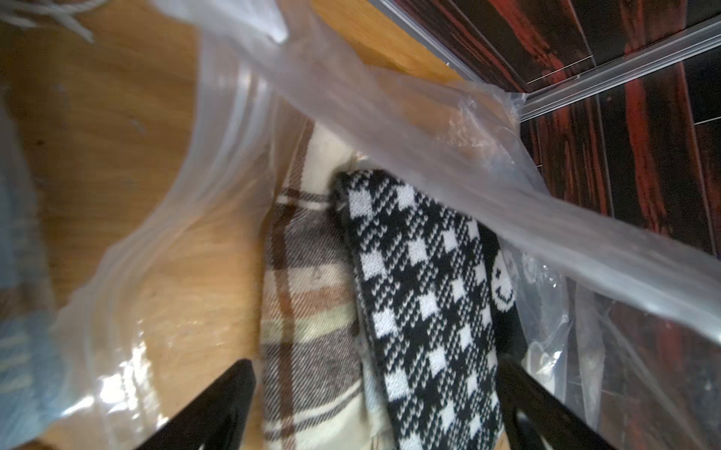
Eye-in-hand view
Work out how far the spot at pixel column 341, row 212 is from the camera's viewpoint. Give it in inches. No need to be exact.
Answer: 8 in.
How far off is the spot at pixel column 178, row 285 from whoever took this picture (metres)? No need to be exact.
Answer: 0.16 m.
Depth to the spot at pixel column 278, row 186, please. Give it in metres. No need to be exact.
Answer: 0.20 m.
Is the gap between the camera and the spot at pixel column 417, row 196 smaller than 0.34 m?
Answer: Yep.
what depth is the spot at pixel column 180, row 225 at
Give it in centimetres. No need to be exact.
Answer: 16 cm.
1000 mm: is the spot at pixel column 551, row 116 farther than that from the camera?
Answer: Nope.
